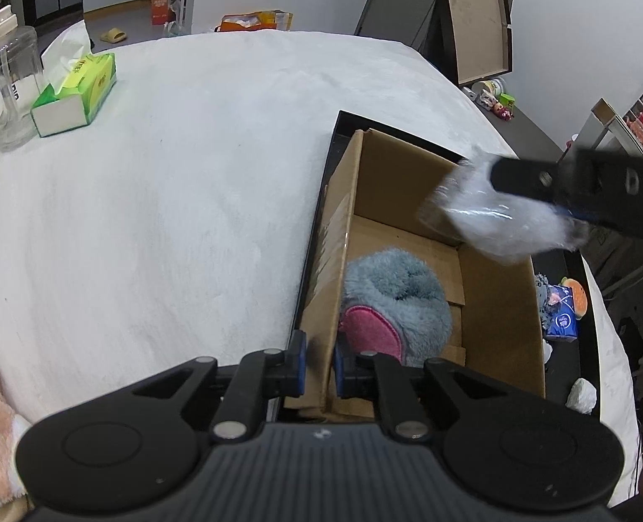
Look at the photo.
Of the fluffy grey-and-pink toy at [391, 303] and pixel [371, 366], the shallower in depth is pixel [371, 366].
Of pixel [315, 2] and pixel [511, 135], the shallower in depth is pixel [511, 135].
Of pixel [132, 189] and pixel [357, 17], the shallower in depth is pixel [132, 189].
